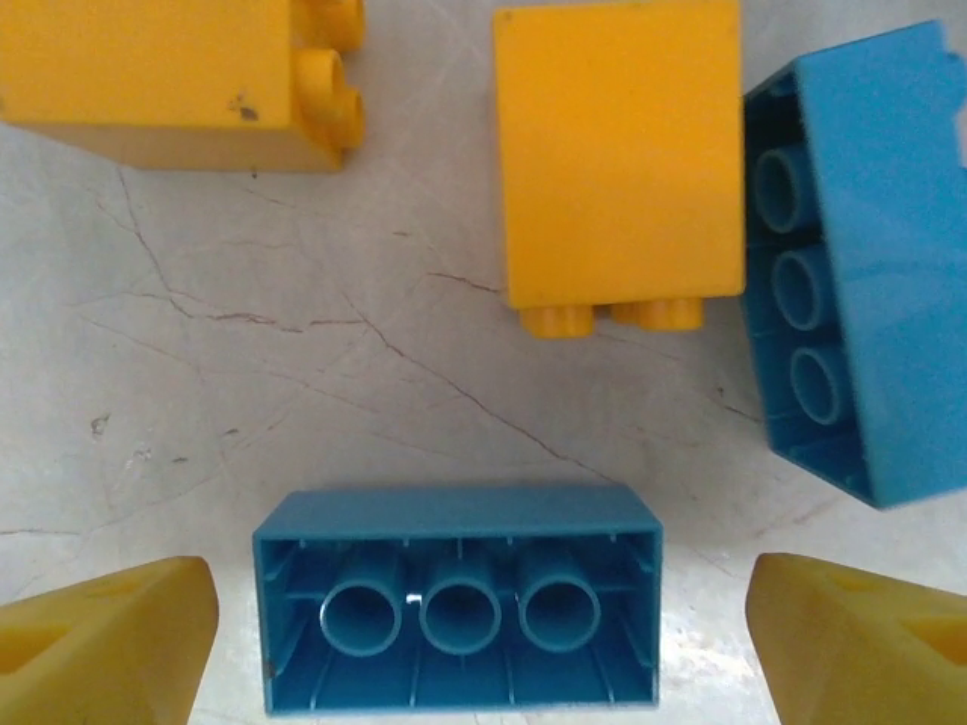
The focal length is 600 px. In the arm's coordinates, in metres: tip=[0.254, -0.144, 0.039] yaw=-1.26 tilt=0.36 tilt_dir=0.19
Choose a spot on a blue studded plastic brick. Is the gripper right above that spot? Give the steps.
Blue studded plastic brick: pixel (461, 597)
Where the gripper would land: (479, 588)
Gap right in the image ≈ -0.002 m
Gap up in the image ≈ -0.004 m
Image right, in the arm's axes = (cos(yaw), sin(yaw)) = (cos(-1.26), sin(-1.26)) = (0.306, -0.952)
Image up, in the arm's axes = (-sin(yaw), cos(yaw)) = (0.952, 0.306)
Move = gap right × image right + gap up × image up = -0.002 × (0.306, -0.952) + (-0.004) × (0.952, 0.306) = (-0.004, 0.001) m
Goal = tip + move = (0.254, -0.144) + (-0.004, 0.001) = (0.250, -0.143) m
Length of the move = √((-0.004)² + 0.001²) = 0.004 m
Lined up (within 0.02 m)? 0.004 < 0.02, so yes
